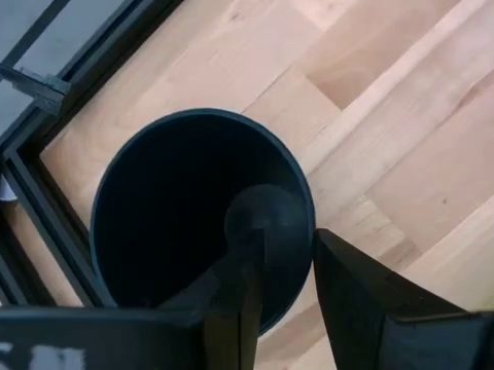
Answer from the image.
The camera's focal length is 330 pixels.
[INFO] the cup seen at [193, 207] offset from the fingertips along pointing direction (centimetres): 5.0
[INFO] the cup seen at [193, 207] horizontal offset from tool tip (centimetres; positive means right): -4.0
